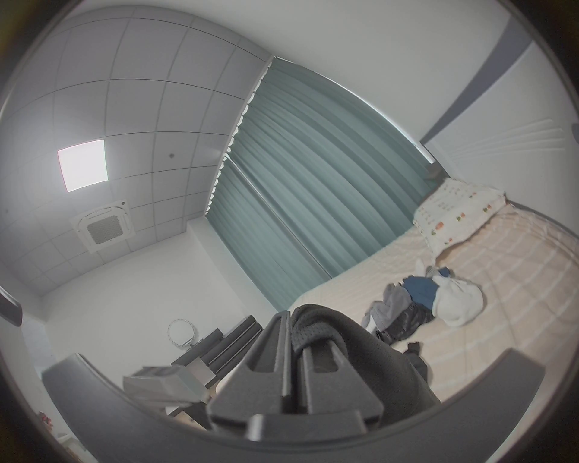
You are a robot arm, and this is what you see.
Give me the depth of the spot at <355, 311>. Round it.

0.8 meters

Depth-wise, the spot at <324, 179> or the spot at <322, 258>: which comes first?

The spot at <324, 179>

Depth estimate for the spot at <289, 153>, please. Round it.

1.8 meters

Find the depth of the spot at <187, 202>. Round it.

2.7 meters

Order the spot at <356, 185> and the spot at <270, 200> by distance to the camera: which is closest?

The spot at <356, 185>

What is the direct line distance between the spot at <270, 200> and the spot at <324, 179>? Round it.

0.9 meters

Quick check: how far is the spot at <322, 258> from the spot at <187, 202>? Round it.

2.6 meters

